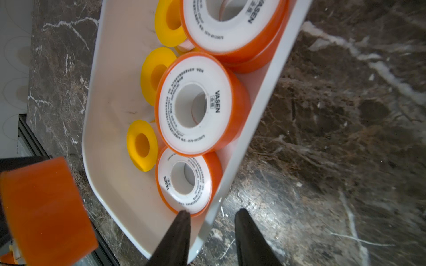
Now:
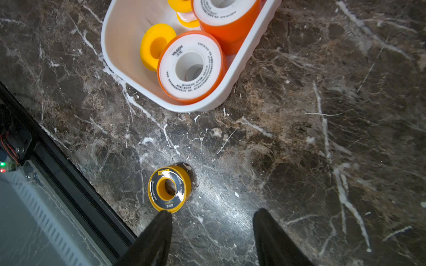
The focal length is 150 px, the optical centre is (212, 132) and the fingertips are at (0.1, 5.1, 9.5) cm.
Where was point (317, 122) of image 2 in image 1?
[351, 249]
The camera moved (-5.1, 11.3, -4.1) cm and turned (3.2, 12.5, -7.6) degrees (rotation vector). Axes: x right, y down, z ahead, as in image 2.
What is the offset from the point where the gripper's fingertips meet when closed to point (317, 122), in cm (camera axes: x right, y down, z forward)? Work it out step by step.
In image 1: (351, 249)
Lens distortion: small
With the camera's turn undone = (351, 249) rotated by (-3.2, -12.5, 7.6) degrees = (290, 258)
Shift in y = 258 - 122 = 136 px
Pixels from centre = 258 - 132 = 126 px
Depth = (focal length · move down - pixels from centre · move ahead) / shift = (150 · 11.3 - 126 · (-4.1)) / 136 = (1695 - (-516.6)) / 136 = 2211.6 / 136 = 16.3 cm
Right of the camera = (x - centre x) · depth / focal length = (317 - 212) · 16.3 / 150 = 11.4 cm
Down from the camera = (y - centre y) · depth / focal length = (122 - 132) · 16.3 / 150 = -1.1 cm
Offset = (right, down, depth) - fingertips = (11.4, -1.1, 16.3) - (0.1, 5.1, 9.5) = (11.3, -6.2, 6.8) cm
Between the fingers? no
